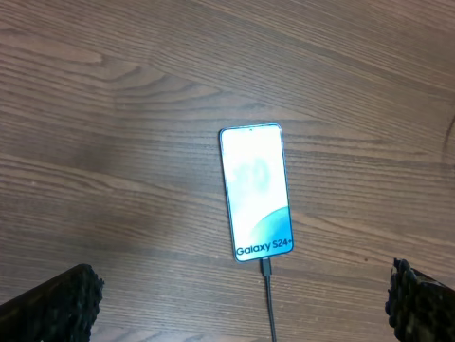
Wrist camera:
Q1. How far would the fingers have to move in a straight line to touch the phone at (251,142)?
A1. 0.273 metres

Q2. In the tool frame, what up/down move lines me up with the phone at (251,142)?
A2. down: 0.056 metres

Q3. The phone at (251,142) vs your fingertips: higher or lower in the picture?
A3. higher

